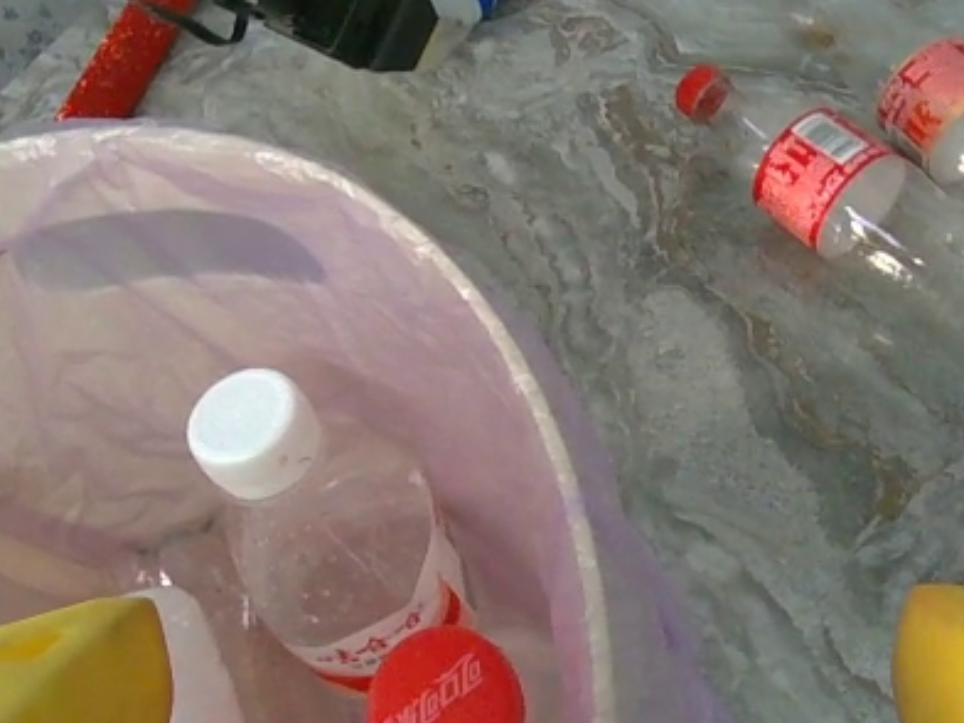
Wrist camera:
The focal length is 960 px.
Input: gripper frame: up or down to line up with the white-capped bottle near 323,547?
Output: Down
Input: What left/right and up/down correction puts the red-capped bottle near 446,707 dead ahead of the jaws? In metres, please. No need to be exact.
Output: Left 0.02 metres and down 0.08 metres
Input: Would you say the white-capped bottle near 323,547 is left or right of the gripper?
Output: Left
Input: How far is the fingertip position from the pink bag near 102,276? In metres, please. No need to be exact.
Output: About 0.21 metres
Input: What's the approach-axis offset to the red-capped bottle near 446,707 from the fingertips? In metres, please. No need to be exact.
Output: About 0.06 metres
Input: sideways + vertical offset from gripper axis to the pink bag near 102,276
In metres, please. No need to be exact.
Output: Left 0.12 metres and down 0.04 metres
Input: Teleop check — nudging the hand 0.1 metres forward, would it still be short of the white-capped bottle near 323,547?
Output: Yep
